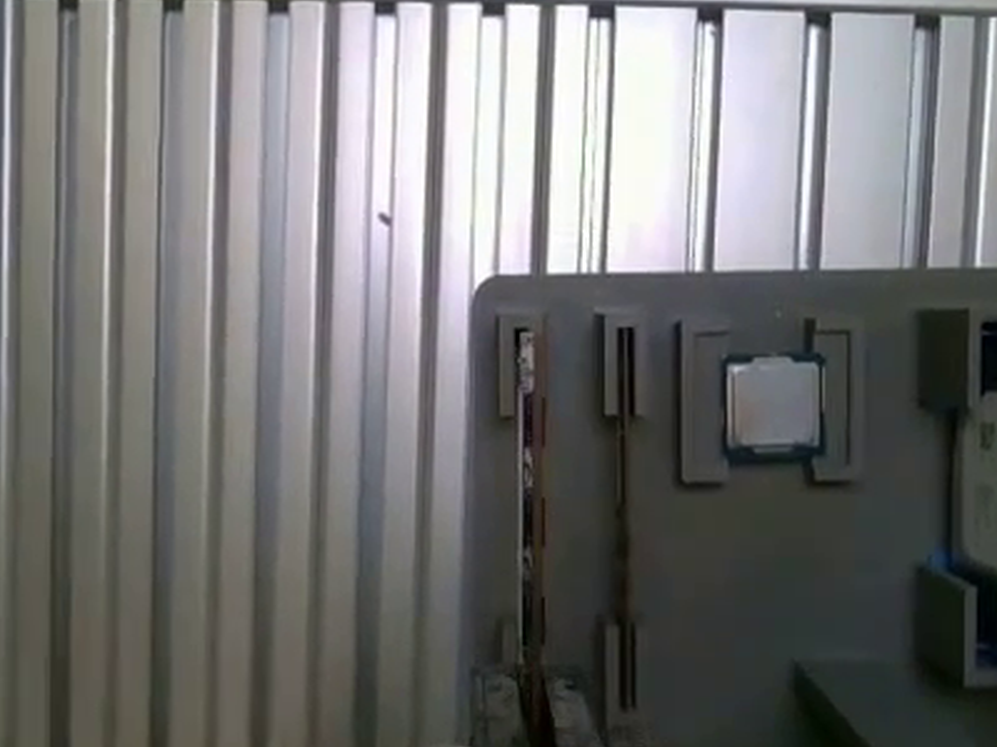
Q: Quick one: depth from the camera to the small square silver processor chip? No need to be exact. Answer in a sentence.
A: The camera is 345 mm from the small square silver processor chip.
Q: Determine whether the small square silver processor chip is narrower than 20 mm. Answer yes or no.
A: no
